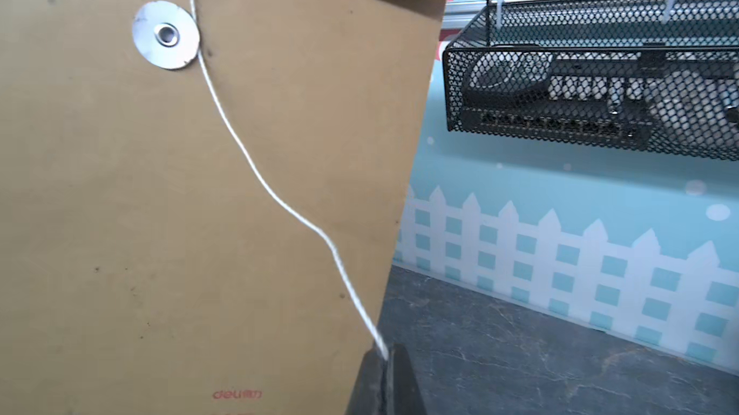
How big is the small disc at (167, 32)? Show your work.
Physical span ≈ 2.4 cm
Edge pixels: (148, 61), (183, 9)
Apparent span = sqrt((183 - 148)^2 + (61 - 9)^2) = 63 px
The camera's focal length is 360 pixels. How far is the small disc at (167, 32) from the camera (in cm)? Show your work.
Depth = focal length * physical span / apparent span = 360 * 2.4 / 63 = 13.7 cm
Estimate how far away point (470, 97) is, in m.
0.360
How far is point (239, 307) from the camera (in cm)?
18.3
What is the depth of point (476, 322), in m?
0.571
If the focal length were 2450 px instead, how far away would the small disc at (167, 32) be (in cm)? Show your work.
Depth = focal length * physical span / apparent span = 2450 * 2.4 / 63 = 93.3 cm
